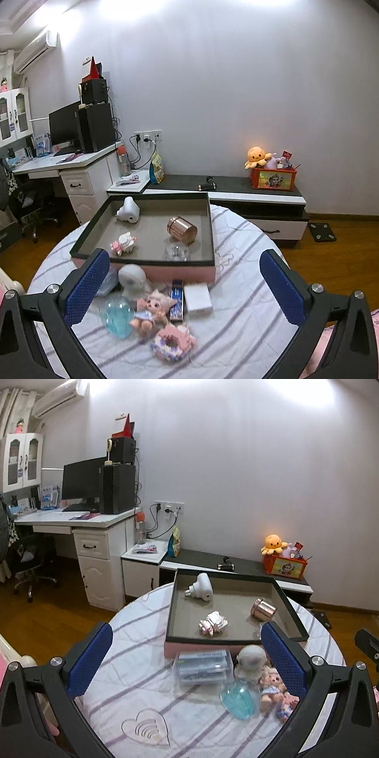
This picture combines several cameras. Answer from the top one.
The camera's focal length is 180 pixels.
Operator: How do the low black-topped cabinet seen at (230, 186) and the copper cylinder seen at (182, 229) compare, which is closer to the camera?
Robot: the copper cylinder
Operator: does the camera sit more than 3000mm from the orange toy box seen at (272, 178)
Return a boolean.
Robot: false
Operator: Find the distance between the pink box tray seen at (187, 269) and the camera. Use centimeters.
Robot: 27.0cm
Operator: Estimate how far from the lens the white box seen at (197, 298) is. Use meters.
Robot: 0.241m
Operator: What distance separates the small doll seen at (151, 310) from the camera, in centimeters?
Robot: 21.3cm
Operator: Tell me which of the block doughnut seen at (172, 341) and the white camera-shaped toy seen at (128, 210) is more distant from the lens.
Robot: the white camera-shaped toy
